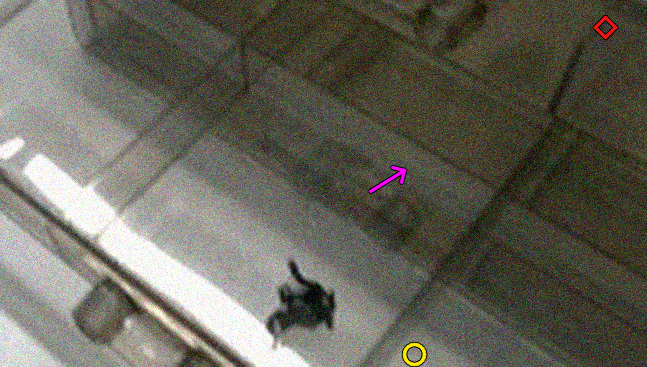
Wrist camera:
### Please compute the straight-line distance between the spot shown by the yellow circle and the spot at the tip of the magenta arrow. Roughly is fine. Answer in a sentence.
I get 5 cm.

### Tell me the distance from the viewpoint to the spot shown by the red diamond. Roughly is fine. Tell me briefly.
Roughly 14 cm.

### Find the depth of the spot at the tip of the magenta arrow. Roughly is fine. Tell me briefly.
19 cm or so.

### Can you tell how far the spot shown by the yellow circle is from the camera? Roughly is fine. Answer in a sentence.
I'd estimate 21 cm.

